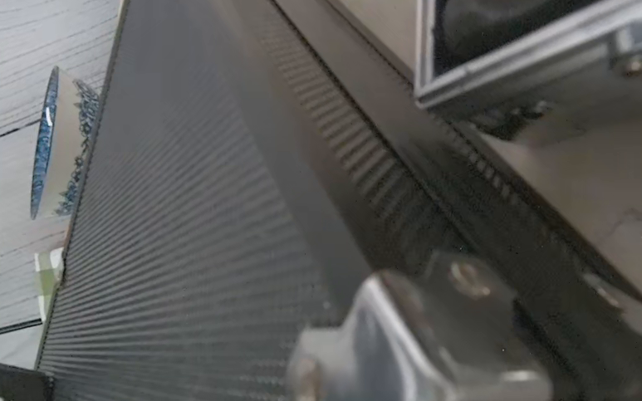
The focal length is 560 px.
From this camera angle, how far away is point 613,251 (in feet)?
0.317

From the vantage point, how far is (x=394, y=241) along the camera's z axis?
7.4cm

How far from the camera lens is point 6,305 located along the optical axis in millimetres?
552

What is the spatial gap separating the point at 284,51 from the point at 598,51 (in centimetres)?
6.8

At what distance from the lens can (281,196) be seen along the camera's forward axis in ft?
0.285

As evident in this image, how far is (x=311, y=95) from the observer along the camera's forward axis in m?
0.107

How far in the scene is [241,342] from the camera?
0.297ft

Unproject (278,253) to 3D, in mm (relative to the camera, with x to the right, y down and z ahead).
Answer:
(-6, 8, 84)

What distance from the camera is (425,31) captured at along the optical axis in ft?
0.326

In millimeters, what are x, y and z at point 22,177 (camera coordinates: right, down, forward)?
(-279, -19, 574)

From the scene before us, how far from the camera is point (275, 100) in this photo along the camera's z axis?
0.101m
